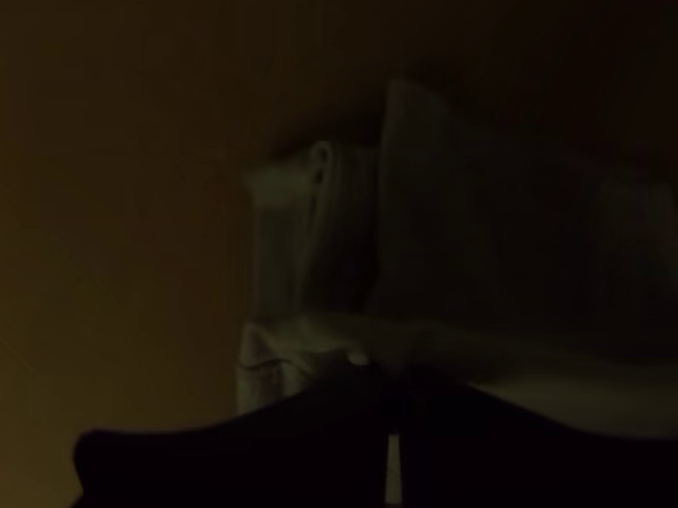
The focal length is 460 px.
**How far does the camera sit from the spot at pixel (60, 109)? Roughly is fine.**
194 millimeters.

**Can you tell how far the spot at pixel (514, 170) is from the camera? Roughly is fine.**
175 millimeters.

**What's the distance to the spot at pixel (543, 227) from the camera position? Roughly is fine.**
174 millimeters.

